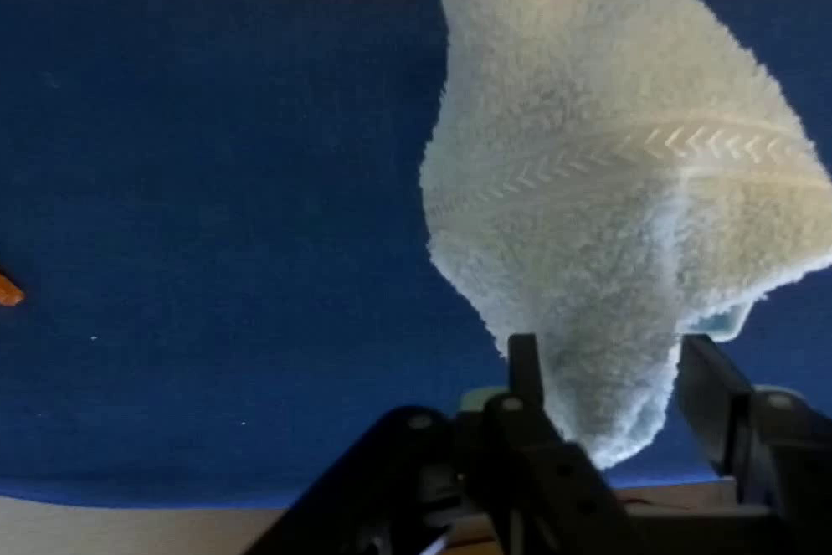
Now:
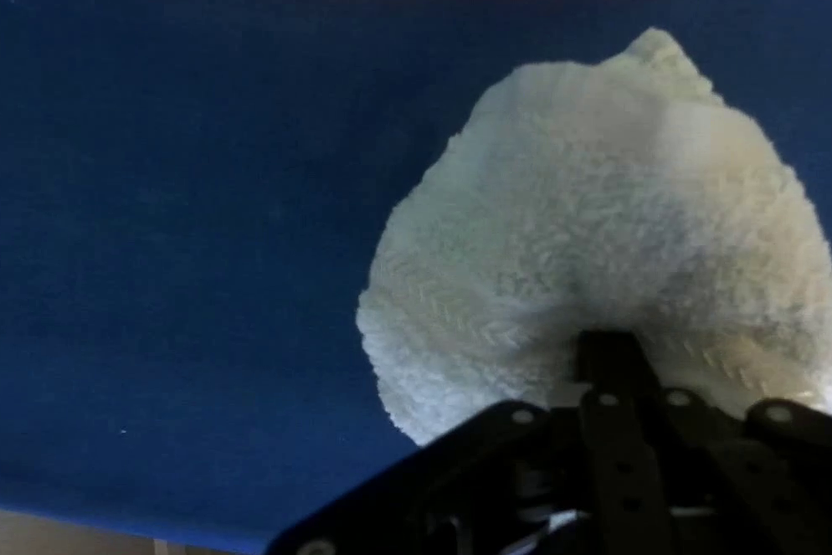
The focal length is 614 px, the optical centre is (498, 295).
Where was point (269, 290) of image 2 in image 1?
[327, 273]
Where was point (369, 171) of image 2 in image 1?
[380, 146]
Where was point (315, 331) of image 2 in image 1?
[375, 299]
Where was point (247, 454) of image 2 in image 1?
[348, 418]
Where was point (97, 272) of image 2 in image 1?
[186, 295]
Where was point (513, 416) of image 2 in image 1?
on the gripper
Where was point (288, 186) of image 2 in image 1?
[317, 179]
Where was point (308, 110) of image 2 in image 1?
[314, 108]
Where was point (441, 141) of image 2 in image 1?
[434, 102]
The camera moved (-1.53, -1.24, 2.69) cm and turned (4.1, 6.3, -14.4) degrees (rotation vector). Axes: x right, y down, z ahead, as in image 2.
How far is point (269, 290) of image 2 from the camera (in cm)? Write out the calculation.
In image 1: (327, 273)
Lens distortion: small
With the camera's turn undone = (327, 273) rotated by (-4.1, -6.3, 14.4) degrees = (259, 265)
Parallax in y = 265 - 290 = -25 px
Pixels from centre = 265 - 295 = -30 px
Depth = (focal length * move down - pixels from centre * move ahead) / parallax = (614 * (-1.24) - (-30) * 2.69) / (-25) = (-761.36 - (-80.7)) / (-25) = -680.66 / (-25) = 27.2 cm
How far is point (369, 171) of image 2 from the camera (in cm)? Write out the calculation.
In image 1: (380, 146)
Lens distortion: small
With the camera's turn undone = (380, 146) rotated by (-4.1, -6.3, 14.4) degrees = (348, 155)
Parallax in x = 348 - 369 = -21 px
Pixels from centre = 348 - 498 = -150 px
Depth = (focal length * move right - pixels from centre * move ahead) / parallax = (614 * (-1.53) - (-150) * 2.69) / (-21) = (-939.42 - (-403.5)) / (-21) = -535.92 / (-21) = 25.5 cm
